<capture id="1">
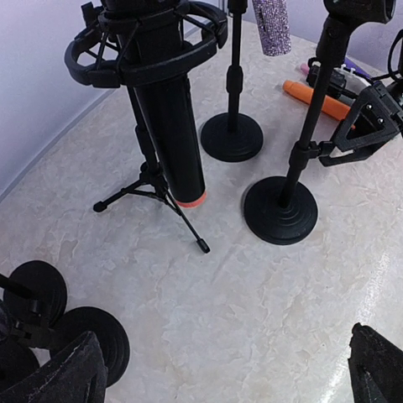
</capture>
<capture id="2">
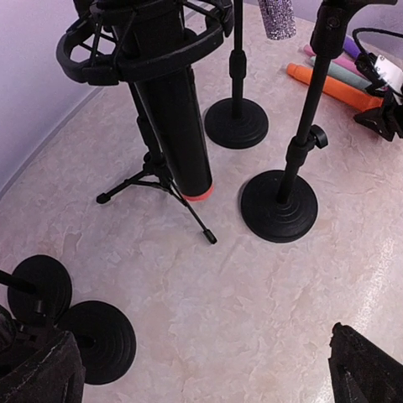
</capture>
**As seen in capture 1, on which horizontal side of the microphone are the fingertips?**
left

